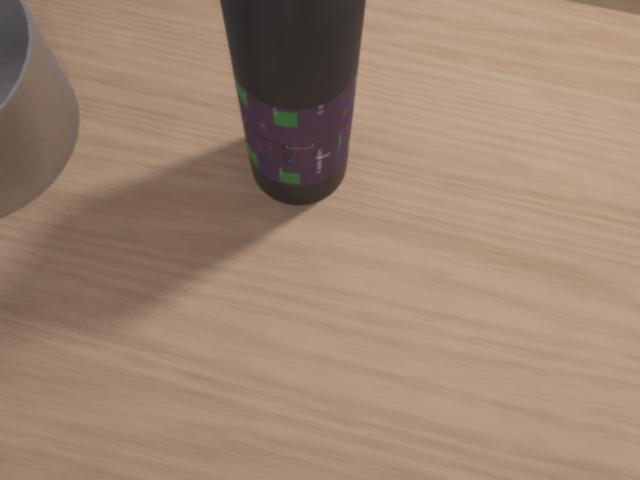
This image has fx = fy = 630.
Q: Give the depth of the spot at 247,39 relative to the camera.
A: 36.6 cm
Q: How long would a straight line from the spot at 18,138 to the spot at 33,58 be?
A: 6.3 cm
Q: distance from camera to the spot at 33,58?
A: 48.5 cm
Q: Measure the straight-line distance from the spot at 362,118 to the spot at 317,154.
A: 13.2 cm
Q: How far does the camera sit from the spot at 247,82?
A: 41.2 cm
